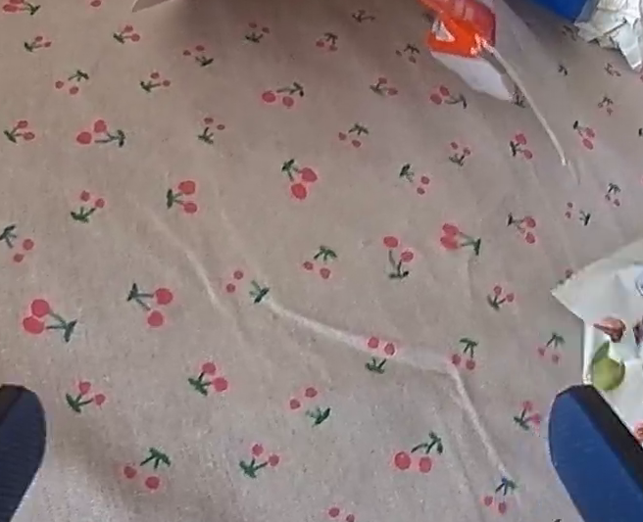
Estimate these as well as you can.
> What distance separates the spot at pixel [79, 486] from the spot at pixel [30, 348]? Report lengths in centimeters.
4.7
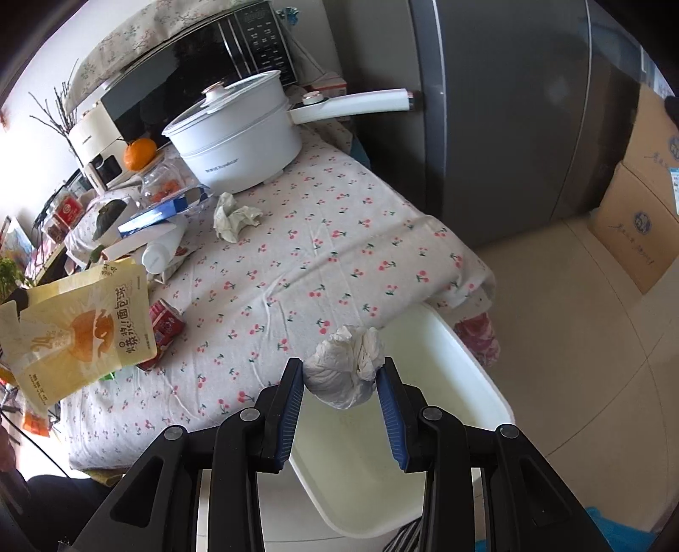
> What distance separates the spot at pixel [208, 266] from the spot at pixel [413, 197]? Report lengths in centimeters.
47.1
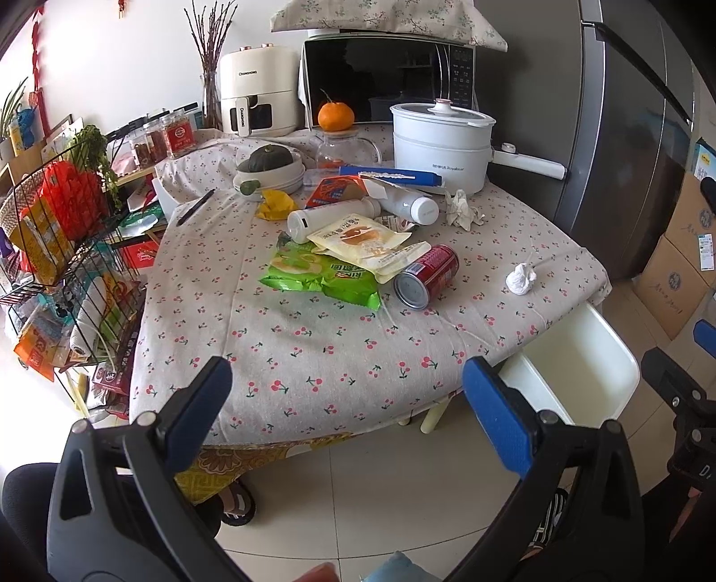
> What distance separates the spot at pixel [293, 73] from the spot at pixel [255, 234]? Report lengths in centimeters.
52.2
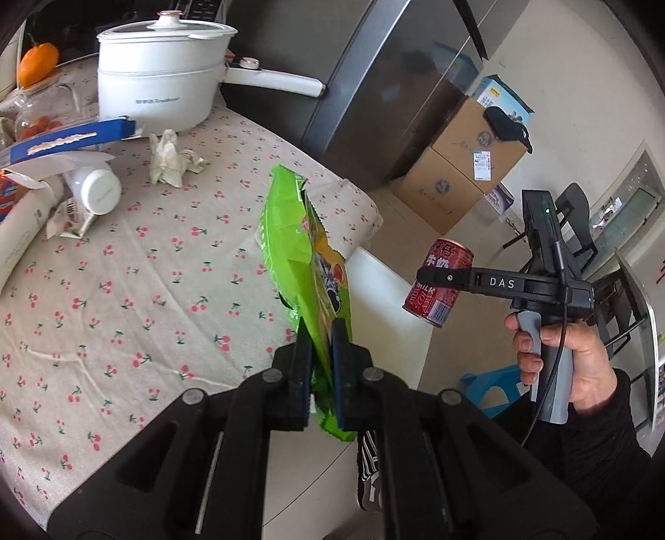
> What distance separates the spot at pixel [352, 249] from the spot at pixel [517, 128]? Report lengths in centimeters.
98.5
